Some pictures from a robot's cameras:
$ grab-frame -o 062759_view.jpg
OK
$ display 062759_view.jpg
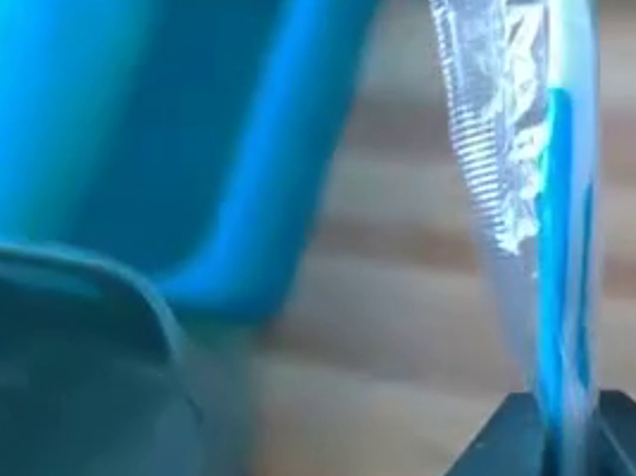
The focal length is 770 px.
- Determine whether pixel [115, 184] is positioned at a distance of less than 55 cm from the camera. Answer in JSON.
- {"value": true}
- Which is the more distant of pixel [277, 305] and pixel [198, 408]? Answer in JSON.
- {"value": "pixel [277, 305]"}
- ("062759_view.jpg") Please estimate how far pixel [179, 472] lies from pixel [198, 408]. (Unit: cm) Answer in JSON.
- {"value_cm": 6.1}
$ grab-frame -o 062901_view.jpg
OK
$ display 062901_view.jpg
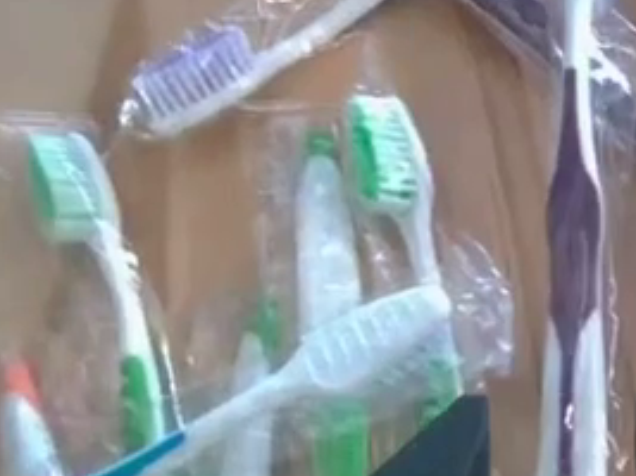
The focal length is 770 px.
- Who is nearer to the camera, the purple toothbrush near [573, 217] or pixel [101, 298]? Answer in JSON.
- {"value": "purple toothbrush near [573, 217]"}
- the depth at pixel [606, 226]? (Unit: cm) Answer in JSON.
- {"value_cm": 16.3}
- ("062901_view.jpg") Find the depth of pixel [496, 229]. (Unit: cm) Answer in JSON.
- {"value_cm": 17.3}
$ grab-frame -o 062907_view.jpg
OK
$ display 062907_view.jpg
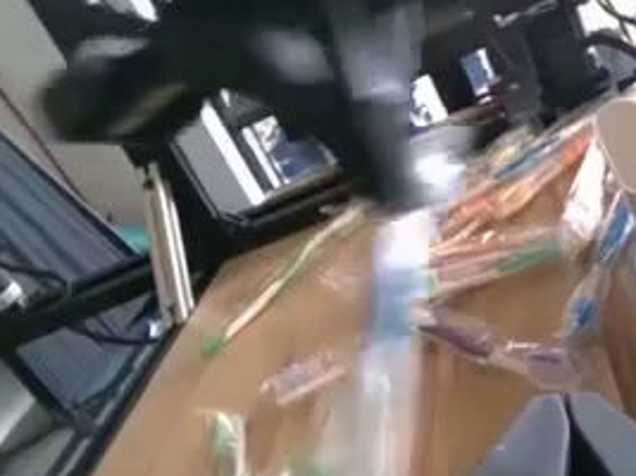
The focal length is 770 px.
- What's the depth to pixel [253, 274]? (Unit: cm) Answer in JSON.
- {"value_cm": 68.2}
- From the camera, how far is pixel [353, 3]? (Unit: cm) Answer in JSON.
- {"value_cm": 24.7}
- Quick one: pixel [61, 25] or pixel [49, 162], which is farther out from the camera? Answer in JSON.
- {"value": "pixel [49, 162]"}
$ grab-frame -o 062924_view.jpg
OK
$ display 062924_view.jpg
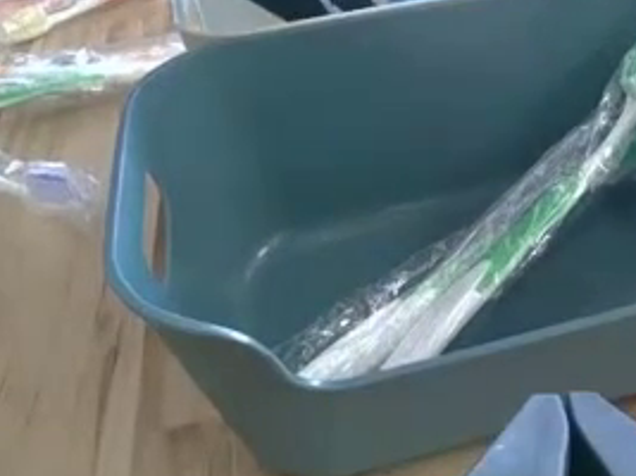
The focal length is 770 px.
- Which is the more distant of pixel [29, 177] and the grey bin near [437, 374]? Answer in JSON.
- {"value": "pixel [29, 177]"}
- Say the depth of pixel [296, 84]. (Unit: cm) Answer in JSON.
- {"value_cm": 28.9}
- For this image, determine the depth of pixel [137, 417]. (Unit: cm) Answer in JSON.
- {"value_cm": 25.9}
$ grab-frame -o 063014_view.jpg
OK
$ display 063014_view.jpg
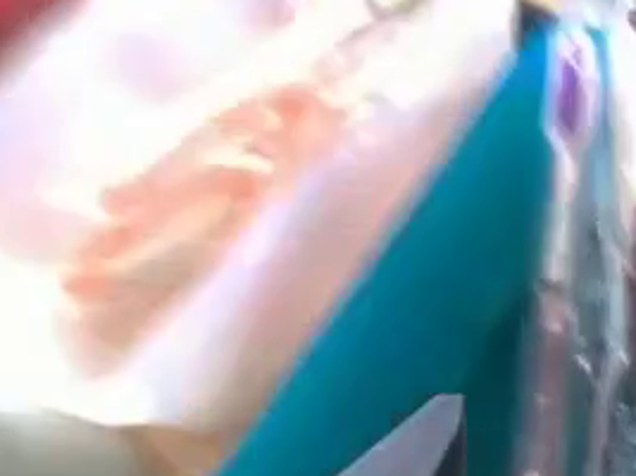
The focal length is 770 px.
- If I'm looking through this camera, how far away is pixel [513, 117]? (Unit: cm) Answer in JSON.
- {"value_cm": 21.2}
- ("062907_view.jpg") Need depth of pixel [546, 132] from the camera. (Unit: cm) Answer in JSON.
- {"value_cm": 58.7}
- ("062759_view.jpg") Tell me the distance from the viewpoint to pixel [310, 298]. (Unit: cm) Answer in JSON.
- {"value_cm": 29.6}
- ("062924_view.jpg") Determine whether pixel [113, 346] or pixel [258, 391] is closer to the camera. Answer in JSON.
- {"value": "pixel [258, 391]"}
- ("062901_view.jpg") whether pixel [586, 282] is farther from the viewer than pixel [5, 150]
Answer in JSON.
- {"value": false}
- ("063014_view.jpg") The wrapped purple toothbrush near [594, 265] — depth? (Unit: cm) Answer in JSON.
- {"value_cm": 18.8}
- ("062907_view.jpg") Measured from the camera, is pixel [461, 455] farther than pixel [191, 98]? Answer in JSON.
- {"value": true}
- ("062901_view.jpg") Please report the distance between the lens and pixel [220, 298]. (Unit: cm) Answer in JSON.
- {"value_cm": 18.8}
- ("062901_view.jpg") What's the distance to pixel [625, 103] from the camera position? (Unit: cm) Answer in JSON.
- {"value_cm": 17.2}
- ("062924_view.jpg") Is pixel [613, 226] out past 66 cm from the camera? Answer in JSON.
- {"value": false}
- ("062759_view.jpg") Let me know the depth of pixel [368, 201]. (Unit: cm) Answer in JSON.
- {"value_cm": 30.2}
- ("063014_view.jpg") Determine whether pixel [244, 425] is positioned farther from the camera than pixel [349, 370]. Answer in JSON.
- {"value": true}
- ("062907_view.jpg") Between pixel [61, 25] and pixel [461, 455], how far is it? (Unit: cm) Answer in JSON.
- {"value_cm": 52.1}
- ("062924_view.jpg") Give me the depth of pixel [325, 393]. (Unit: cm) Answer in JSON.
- {"value_cm": 18.8}
